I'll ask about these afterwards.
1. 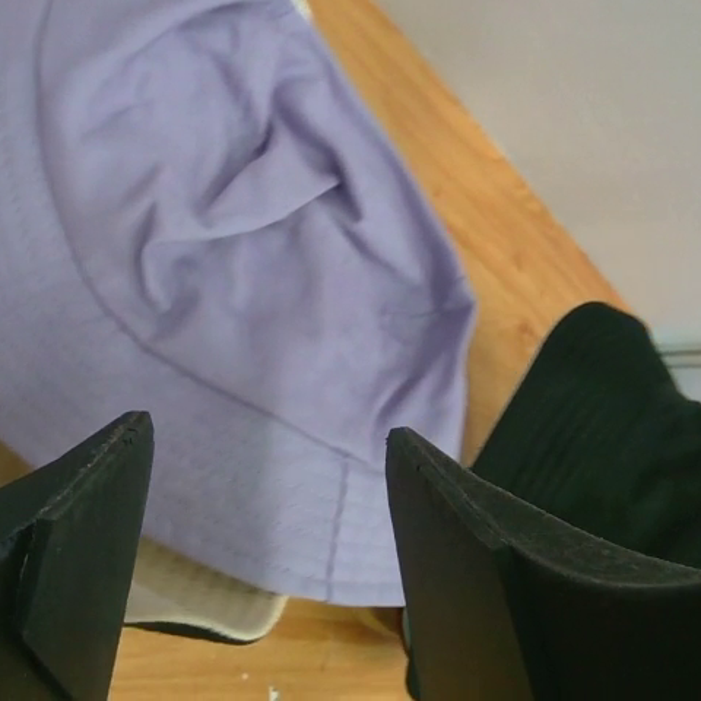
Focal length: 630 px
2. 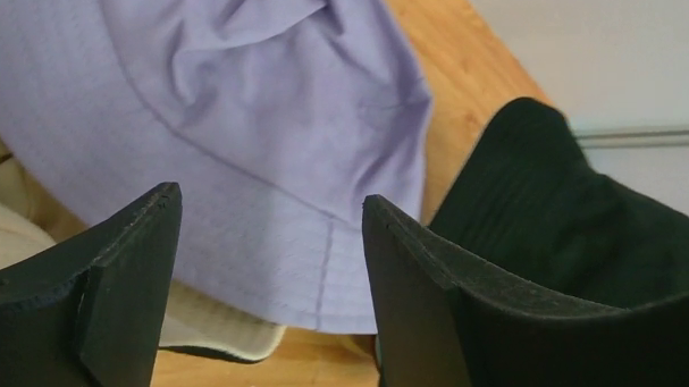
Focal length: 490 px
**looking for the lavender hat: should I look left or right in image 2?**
left

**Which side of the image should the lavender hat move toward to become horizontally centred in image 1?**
right

